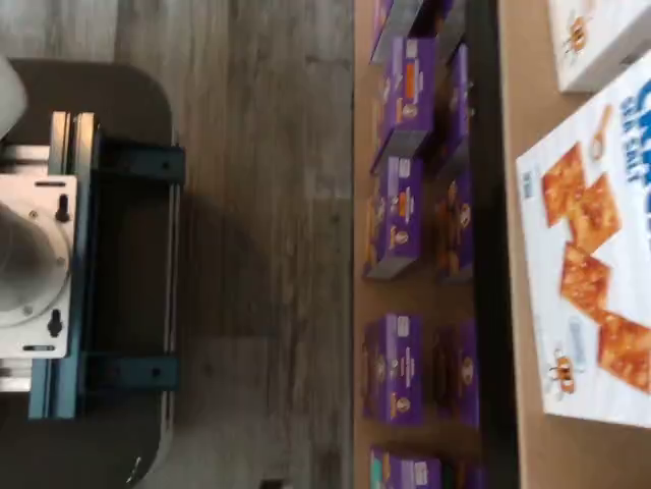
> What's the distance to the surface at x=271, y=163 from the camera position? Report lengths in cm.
110.7 cm
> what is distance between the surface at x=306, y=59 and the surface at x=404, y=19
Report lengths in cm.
26.2 cm
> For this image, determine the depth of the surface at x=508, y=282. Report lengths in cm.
35.3 cm
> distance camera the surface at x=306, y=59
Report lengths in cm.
115.5 cm
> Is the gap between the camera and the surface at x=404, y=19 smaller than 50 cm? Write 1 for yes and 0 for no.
0
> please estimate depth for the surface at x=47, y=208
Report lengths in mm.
635 mm
